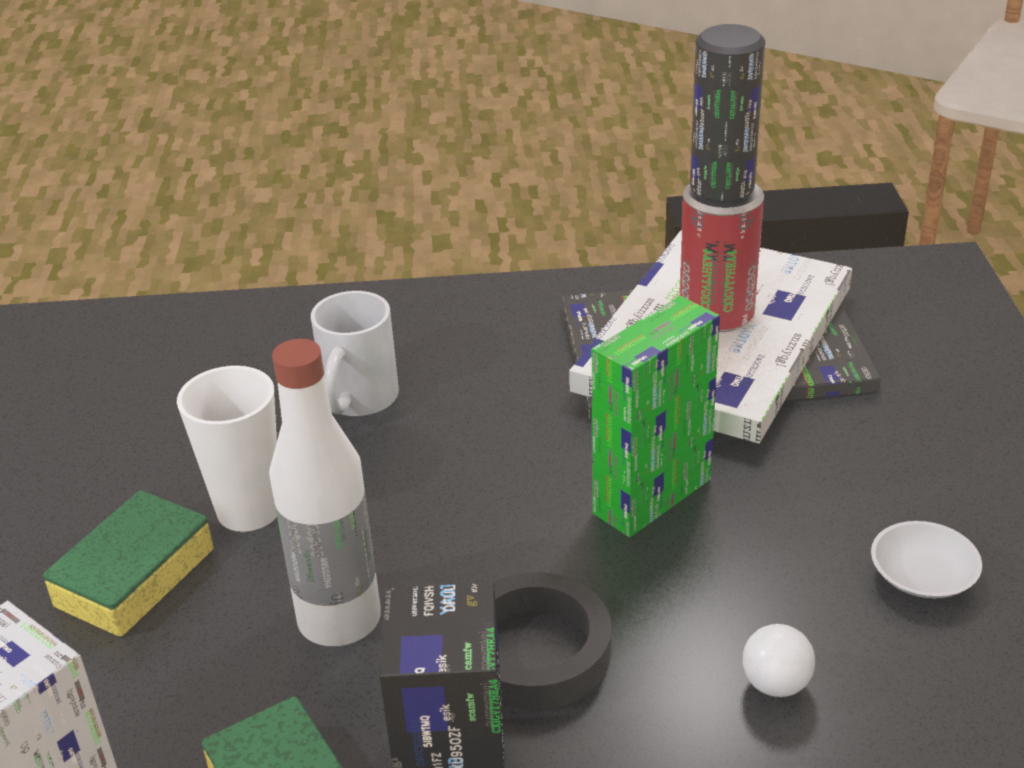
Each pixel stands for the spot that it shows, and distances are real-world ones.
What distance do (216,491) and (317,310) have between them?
0.195m

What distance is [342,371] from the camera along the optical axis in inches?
45.87

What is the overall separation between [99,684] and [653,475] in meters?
0.420

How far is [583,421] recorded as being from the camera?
1.174 meters

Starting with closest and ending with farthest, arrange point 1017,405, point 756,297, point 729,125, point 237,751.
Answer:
point 237,751 < point 729,125 < point 1017,405 < point 756,297

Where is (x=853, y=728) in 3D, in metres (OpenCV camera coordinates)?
(0.221, 0.223, 0.907)

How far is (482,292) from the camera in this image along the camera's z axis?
52.69 inches

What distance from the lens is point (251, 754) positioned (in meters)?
0.871

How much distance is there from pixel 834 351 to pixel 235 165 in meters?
2.322

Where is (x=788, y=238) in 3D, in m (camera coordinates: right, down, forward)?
(0.515, -0.271, 2.617)

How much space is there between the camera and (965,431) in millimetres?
1143

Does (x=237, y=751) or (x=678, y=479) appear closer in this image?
(x=237, y=751)

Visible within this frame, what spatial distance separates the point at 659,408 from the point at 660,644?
0.167m

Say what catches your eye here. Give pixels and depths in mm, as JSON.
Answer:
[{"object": "mug", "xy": [356, 354], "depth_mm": 1154}, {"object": "sponge", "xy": [129, 562], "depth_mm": 1010}]

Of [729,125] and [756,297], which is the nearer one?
[729,125]

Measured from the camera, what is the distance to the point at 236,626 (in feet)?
3.286

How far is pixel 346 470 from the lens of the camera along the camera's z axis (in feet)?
2.976

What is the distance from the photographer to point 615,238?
2.958 m
